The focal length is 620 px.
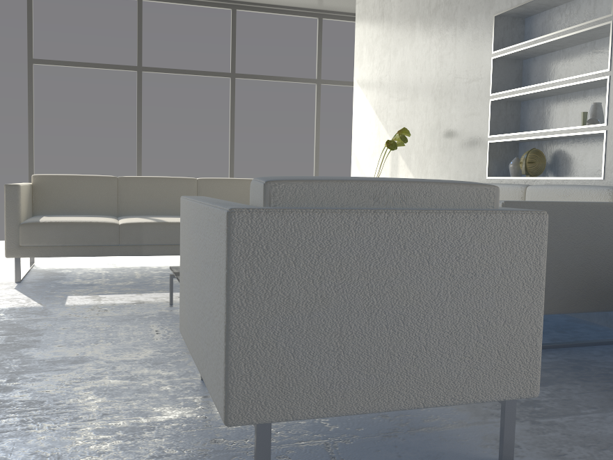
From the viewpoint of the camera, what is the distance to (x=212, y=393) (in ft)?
4.45

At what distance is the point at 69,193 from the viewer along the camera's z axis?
14.0 feet

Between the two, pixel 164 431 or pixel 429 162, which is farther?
pixel 429 162

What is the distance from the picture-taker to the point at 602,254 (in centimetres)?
247

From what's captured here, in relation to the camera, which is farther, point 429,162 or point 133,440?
point 429,162

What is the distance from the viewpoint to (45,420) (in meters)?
1.63

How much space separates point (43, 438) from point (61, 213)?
9.87ft

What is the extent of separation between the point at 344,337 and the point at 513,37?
3098mm

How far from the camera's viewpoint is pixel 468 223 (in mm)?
1358

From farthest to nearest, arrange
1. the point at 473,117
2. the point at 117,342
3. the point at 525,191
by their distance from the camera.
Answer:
the point at 473,117
the point at 525,191
the point at 117,342

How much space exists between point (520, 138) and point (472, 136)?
1.63 ft

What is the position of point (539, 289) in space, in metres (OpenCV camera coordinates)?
(0.53, 0.14, 1.43)

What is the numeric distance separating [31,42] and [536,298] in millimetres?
5793

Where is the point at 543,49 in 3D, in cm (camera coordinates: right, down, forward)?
(133, -102, 350)

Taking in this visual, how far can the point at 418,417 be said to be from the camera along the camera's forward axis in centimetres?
173

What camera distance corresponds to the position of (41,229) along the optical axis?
3667 mm

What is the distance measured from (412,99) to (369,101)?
0.81m

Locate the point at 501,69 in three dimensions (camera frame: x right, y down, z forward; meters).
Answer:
(1.18, -0.98, 3.78)

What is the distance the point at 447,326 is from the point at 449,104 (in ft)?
10.3

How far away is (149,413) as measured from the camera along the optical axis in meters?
1.70

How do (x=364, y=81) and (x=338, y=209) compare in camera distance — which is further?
(x=364, y=81)

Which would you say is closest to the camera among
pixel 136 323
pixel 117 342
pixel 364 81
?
pixel 117 342

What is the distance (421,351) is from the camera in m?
1.35
